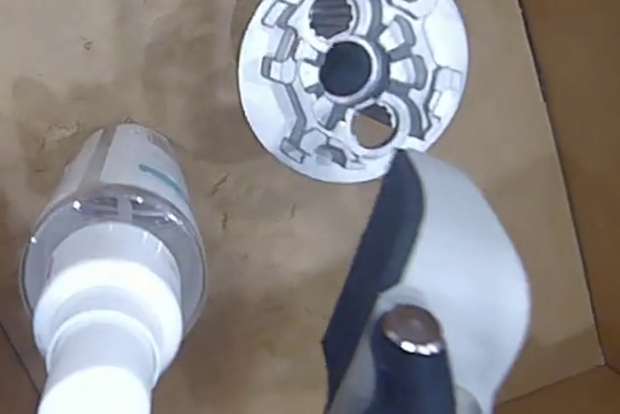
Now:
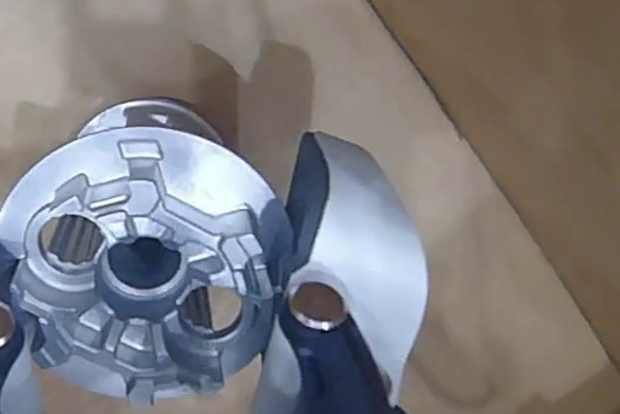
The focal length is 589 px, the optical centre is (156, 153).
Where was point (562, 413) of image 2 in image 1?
[546, 361]
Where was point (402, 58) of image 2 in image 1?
[524, 23]
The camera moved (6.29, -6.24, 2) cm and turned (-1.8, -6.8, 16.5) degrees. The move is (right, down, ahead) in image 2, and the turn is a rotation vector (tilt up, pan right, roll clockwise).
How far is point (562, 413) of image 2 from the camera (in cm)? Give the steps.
In image 1: (546, 361)
Lens distortion: too large to triangulate
Depth by eye: about 19.0 cm
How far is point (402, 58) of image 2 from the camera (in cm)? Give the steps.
In image 1: (524, 23)
Lens distortion: too large to triangulate
Depth by eye: about 15.7 cm
